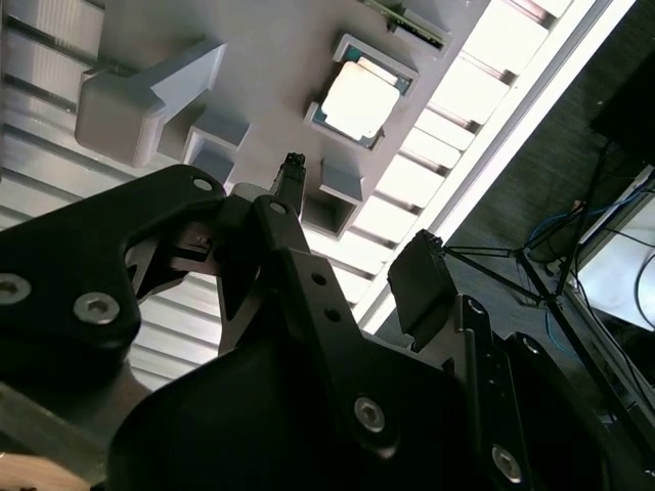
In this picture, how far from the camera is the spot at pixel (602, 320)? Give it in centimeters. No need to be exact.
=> 147cm
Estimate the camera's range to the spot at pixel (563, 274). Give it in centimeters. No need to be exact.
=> 104cm
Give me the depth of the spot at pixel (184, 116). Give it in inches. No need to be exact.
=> 12in
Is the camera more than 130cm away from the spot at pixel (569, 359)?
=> yes
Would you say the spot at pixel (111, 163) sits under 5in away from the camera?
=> no
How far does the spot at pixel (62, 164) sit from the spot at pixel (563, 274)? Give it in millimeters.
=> 1106mm
